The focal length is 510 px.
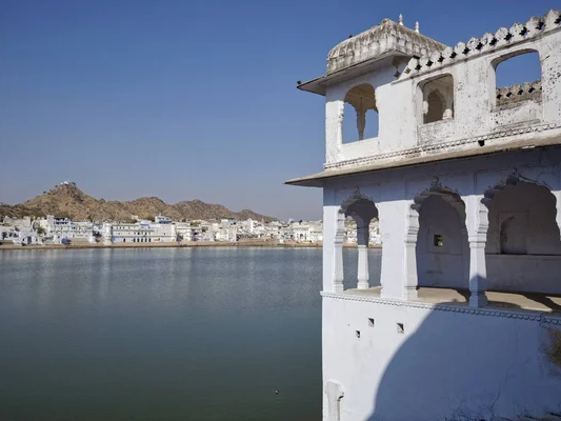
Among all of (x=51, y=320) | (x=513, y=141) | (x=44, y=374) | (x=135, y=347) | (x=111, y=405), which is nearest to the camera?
(x=513, y=141)

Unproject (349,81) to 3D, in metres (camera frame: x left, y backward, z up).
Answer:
(-1.41, -10.33, 2.62)

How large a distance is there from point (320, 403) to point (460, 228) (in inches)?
267

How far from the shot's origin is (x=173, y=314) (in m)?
28.6

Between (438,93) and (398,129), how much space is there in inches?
64.5

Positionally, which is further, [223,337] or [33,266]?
[33,266]

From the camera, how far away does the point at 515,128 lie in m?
7.67

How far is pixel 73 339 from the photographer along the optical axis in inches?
881

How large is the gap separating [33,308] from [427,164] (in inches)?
1138

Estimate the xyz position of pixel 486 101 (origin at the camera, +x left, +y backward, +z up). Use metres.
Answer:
(-3.27, -8.08, 1.73)

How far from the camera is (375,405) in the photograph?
30.1 ft

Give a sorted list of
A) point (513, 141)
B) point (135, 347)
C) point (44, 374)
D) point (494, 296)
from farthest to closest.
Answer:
point (135, 347)
point (44, 374)
point (494, 296)
point (513, 141)

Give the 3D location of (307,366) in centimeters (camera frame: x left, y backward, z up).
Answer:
(-95, -1759, -541)

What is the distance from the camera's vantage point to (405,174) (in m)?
8.99

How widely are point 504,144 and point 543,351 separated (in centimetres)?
301

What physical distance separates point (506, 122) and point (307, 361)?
499 inches

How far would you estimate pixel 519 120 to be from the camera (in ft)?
25.1

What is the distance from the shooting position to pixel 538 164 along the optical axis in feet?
23.8

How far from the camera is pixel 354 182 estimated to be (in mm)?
9967

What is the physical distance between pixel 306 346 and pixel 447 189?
13294 mm

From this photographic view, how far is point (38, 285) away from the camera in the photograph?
4197 cm

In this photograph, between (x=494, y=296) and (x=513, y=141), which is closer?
(x=513, y=141)

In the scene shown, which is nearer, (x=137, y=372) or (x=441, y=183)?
(x=441, y=183)
